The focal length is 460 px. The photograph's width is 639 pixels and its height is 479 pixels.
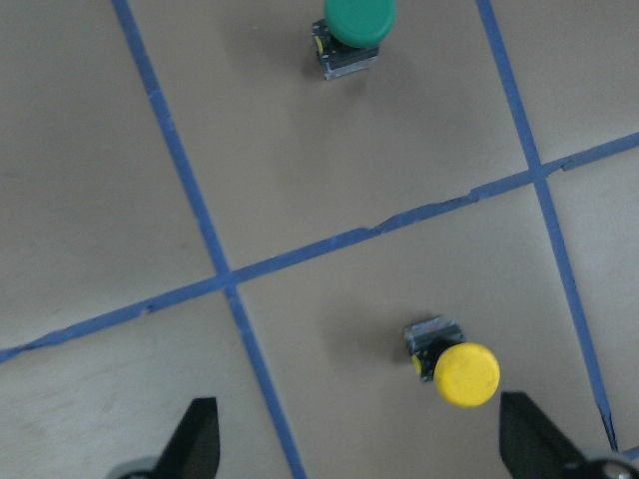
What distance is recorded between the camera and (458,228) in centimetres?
33.3

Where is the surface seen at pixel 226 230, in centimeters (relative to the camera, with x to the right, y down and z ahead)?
(-6.9, -0.4, 31.9)

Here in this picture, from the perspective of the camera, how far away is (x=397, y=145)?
0.32 metres

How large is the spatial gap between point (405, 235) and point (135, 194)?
189 millimetres

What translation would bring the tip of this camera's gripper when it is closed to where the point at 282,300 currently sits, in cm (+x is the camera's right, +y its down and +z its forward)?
(-4.2, -1.4, 16.7)

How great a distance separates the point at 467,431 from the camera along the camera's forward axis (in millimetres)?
347

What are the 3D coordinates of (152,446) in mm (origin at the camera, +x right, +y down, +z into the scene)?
(-123, 150, 327)

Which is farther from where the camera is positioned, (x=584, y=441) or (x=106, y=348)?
(x=584, y=441)

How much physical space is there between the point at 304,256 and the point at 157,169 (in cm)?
11.6

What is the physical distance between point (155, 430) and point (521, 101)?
0.35 m

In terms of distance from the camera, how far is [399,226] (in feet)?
1.08

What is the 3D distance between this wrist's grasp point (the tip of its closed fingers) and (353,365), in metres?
0.18

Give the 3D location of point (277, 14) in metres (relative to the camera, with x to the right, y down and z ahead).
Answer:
(-0.032, -0.149, 0.309)

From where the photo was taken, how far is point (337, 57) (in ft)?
0.92

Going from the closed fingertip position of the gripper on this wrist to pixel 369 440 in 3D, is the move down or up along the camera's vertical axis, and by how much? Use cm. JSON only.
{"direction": "down", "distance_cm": 9.1}

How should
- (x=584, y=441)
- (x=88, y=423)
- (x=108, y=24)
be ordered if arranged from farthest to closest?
(x=584, y=441)
(x=88, y=423)
(x=108, y=24)

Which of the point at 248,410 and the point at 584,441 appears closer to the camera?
the point at 248,410

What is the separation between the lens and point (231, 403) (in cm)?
33.0

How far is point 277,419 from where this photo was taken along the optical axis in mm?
334

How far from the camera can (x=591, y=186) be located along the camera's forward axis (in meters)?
0.34

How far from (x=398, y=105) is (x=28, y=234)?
0.872 ft

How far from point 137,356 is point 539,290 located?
29.4 cm

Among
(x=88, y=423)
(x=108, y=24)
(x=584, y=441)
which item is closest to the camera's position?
(x=108, y=24)

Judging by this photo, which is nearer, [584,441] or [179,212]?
[179,212]

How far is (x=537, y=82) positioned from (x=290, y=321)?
0.807ft

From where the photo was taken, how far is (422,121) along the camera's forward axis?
1.063ft

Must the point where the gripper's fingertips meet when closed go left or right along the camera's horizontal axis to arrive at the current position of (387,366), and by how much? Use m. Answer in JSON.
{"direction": "right", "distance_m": 0.035}
